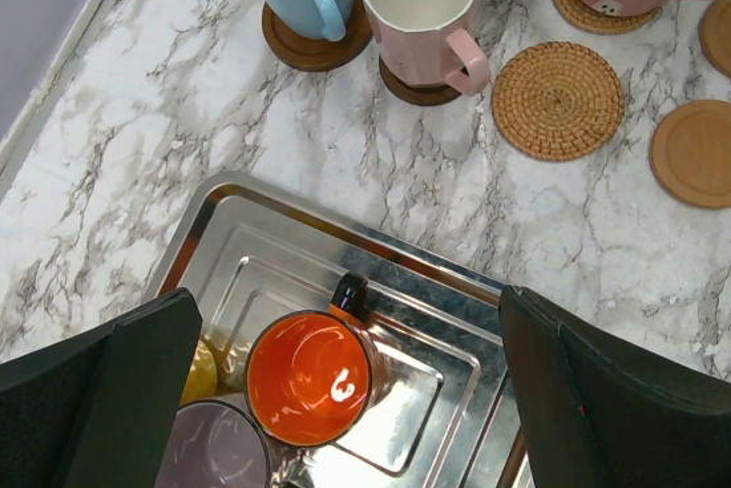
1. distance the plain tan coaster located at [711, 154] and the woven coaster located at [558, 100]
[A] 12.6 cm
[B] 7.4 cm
[A]
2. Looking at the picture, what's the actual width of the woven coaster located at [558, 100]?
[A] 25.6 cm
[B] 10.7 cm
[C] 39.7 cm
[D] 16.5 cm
[B]
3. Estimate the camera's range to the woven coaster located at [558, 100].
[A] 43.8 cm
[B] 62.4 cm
[A]
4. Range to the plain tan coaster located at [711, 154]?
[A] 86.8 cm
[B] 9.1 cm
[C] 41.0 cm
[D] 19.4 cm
[C]
